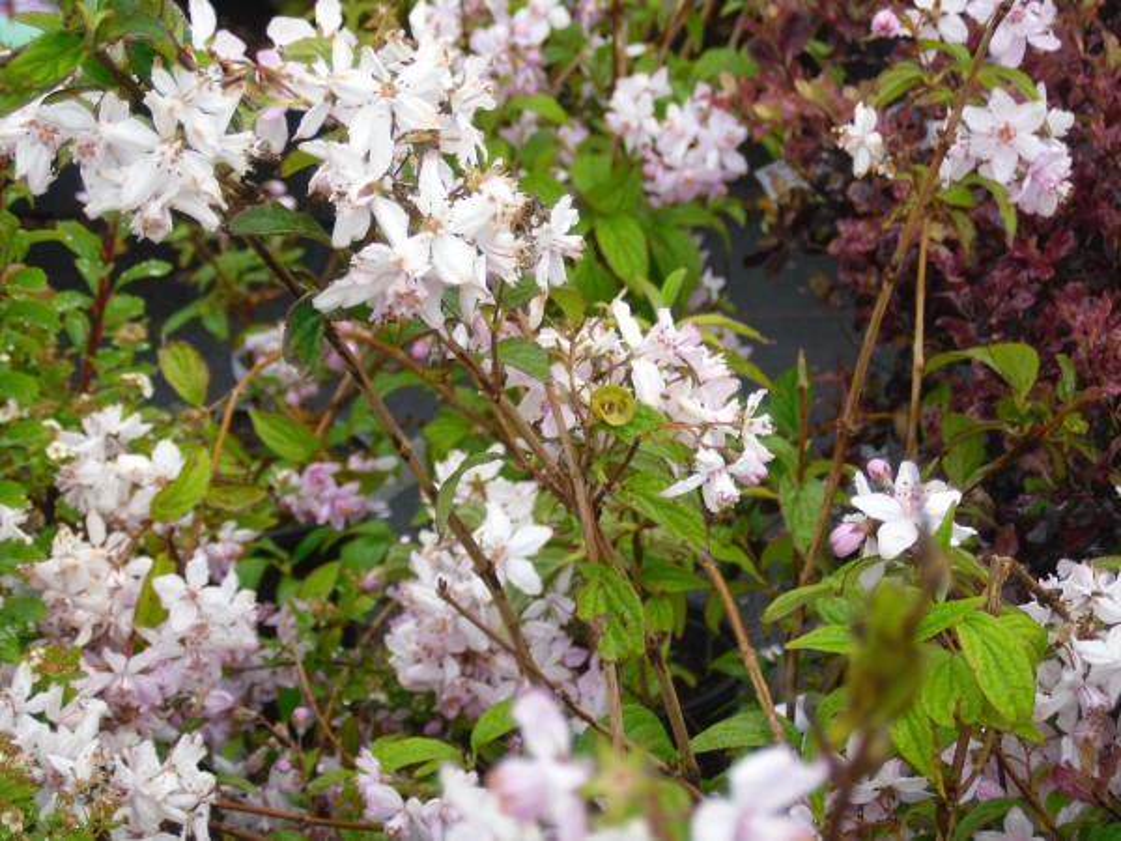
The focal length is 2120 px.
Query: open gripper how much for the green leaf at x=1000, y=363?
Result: 1.4 cm
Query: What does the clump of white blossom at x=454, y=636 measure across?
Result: 4.5 cm
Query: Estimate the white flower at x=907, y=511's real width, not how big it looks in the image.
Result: 2.5 cm
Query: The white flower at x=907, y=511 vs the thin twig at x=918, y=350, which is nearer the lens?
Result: the white flower
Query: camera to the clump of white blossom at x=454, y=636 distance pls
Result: 51.7 cm
